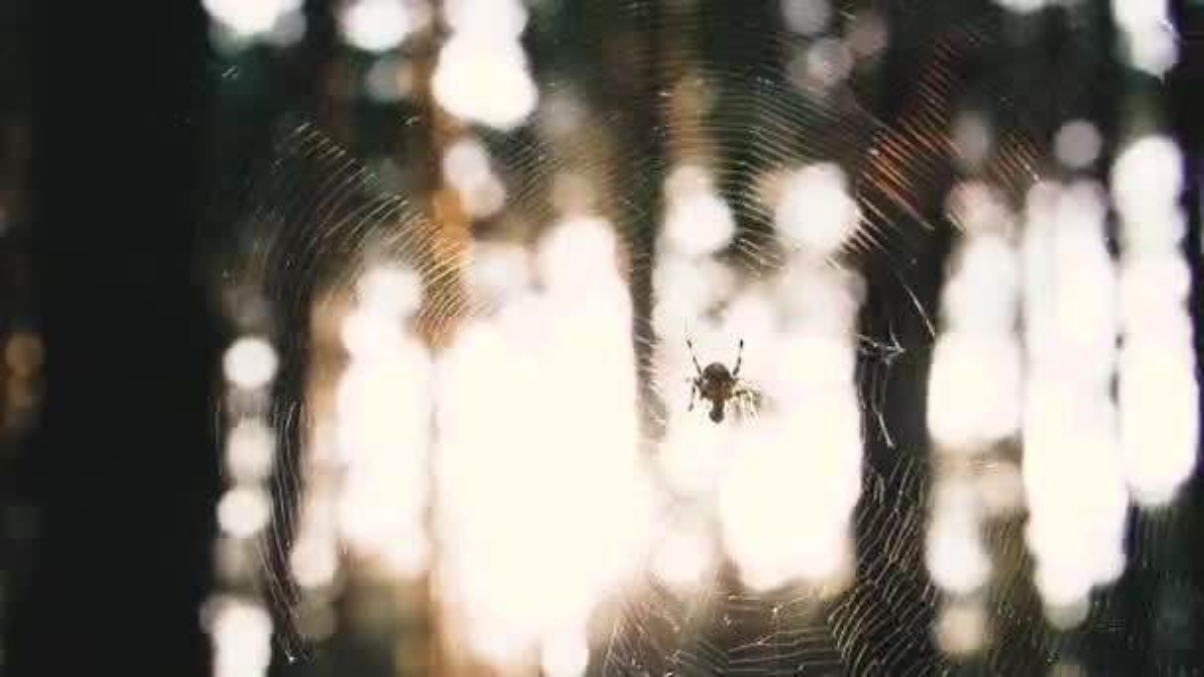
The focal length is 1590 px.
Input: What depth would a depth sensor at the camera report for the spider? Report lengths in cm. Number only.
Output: 47.9
